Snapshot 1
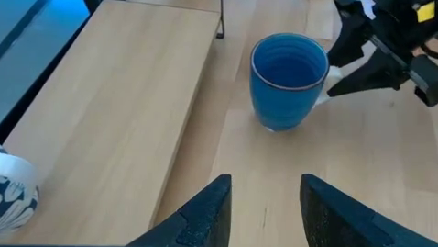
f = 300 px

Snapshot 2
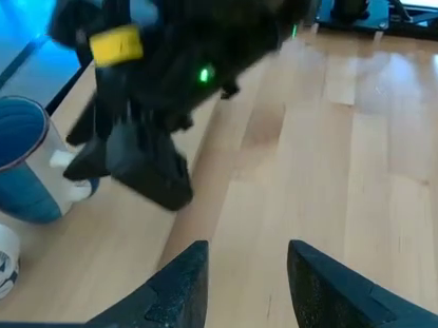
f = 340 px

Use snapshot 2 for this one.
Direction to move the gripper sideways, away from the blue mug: right.
